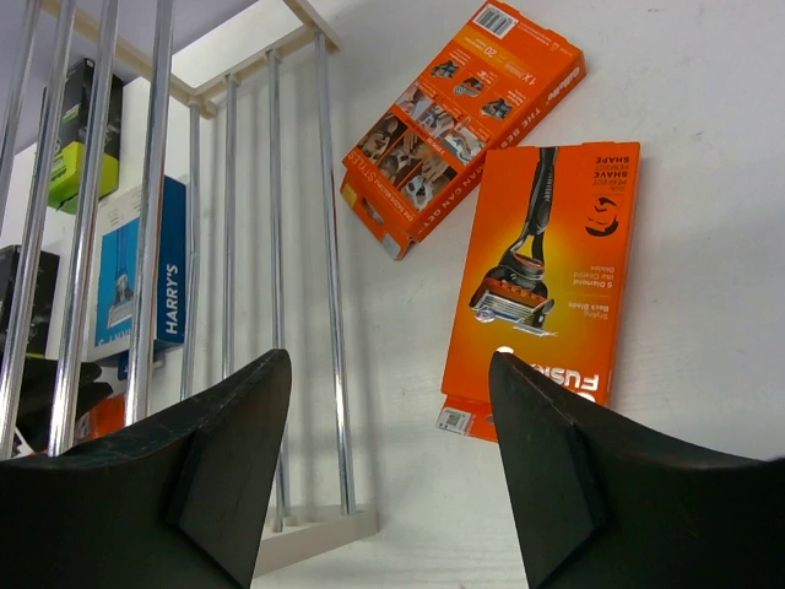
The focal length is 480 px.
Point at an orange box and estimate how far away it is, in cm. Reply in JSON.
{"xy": [505, 70], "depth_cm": 34.6}
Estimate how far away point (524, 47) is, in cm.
34.3
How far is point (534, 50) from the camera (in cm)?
33.8
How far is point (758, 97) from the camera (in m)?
0.28
